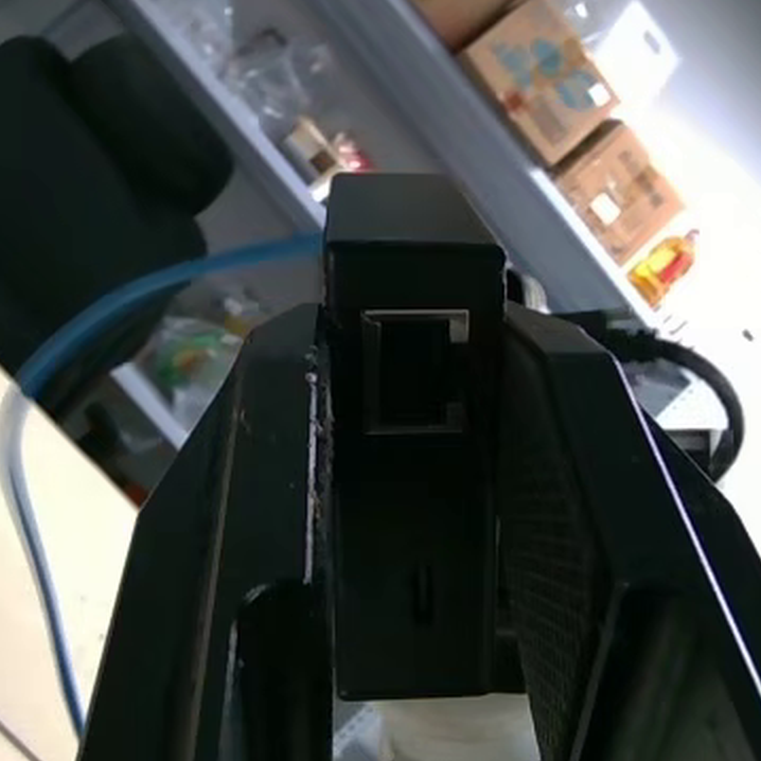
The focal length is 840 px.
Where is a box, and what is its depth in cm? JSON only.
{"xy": [412, 471], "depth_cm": 9.4}
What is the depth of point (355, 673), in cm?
10.2
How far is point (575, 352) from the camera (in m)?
0.08
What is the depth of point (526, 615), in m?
0.08
